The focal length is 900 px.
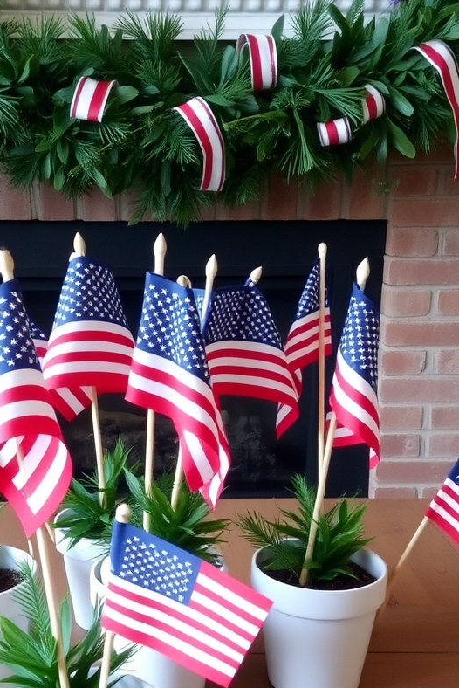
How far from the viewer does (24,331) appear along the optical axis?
66 cm

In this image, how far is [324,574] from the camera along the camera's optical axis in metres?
0.87

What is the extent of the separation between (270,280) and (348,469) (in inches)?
21.3

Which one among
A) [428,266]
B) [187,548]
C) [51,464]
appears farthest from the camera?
[428,266]

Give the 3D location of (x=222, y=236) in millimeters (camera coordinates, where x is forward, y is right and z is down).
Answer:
(2148, -19, -251)

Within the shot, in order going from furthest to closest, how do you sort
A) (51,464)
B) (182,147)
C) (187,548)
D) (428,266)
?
(428,266) → (182,147) → (187,548) → (51,464)

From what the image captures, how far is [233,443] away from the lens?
2.44m

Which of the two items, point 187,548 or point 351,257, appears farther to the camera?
point 351,257

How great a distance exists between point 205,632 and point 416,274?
1679 mm

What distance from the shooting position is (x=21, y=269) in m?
2.11

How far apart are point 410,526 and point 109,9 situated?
48.6 inches

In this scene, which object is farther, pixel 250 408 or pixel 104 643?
pixel 250 408

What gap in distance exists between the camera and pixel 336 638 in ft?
2.76

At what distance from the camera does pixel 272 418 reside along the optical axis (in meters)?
2.43

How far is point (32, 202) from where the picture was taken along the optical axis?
80.7 inches

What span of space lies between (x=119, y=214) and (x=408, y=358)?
30.8 inches

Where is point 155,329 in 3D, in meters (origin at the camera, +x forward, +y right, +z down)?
(0.75, -0.06, -0.01)

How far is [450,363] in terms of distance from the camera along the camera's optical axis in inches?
89.4

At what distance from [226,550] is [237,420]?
120 centimetres

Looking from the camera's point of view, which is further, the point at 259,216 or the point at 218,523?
the point at 259,216

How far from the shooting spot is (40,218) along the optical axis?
2.07 metres

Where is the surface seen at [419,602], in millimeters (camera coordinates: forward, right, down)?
(1085, 228, 311)

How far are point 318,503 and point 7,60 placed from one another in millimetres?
1202
